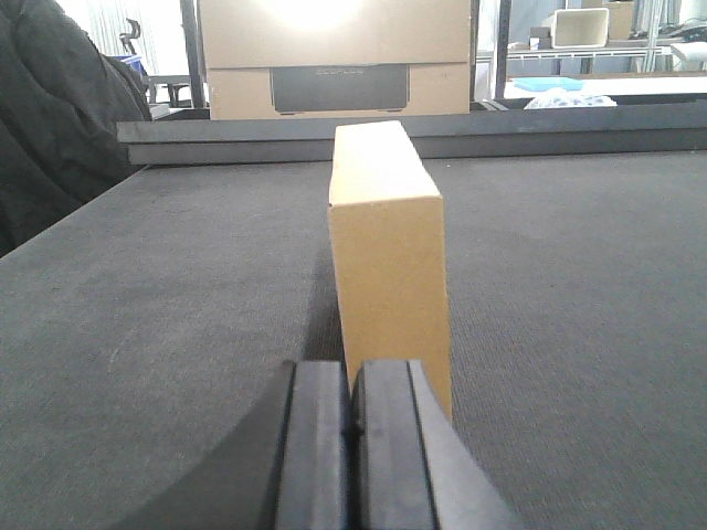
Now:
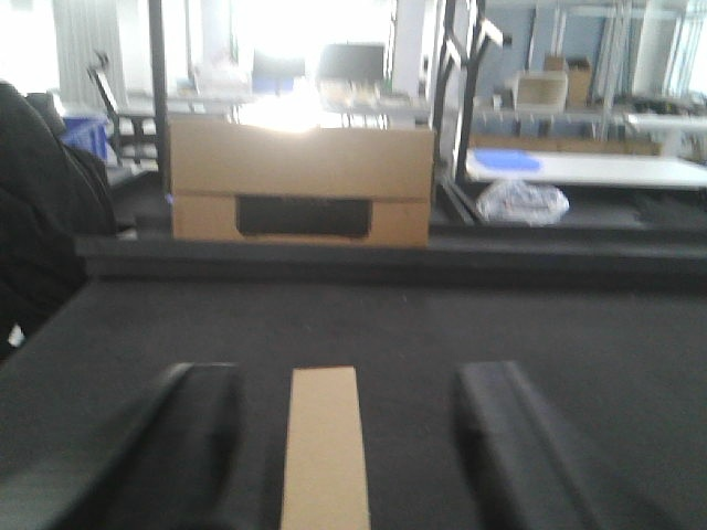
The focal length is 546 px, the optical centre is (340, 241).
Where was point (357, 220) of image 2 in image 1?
[394, 90]
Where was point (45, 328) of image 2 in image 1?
[93, 196]
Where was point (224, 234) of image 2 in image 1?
[262, 115]
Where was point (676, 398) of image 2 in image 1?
out of view
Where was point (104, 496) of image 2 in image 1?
on the gripper
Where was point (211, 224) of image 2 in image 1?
[247, 103]
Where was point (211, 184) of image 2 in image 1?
[245, 60]
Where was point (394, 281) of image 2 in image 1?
[437, 151]
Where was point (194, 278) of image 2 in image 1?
[235, 161]
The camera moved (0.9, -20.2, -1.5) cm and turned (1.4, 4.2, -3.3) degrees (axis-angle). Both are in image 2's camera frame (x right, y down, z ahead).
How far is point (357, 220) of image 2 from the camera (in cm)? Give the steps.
Same point in image 1: (394, 90)
Lens distortion: small
With the camera's turn undone = (394, 90) rotated by (-1.4, -4.2, 3.3) degrees = (362, 107)
Parallax in y = 107 - 220 = -113 px
Pixels from centre = 107 - 241 = -134 px
Depth = (focal length · move down - pixels from centre · move ahead) / parallax = (546 · (-20.2) - (-134) · (-1.5)) / (-113) = (-11029.2 - 201) / (-113) = -11230.2 / (-113) = 99.4 cm
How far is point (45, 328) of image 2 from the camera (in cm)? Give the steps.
Same point in image 1: (93, 196)
Lens distortion: small
With the camera's turn undone = (93, 196) rotated by (-1.4, -4.2, 3.3) degrees = (46, 192)
Parallax in y = 192 - 328 = -136 px
Pixels from centre = 192 - 241 = -49 px
Depth = (focal length · move down - pixels from centre · move ahead) / parallax = (546 · (-20.2) - (-49) · (-1.5)) / (-136) = (-11029.2 - 73.5) / (-136) = -11102.7 / (-136) = 81.6 cm
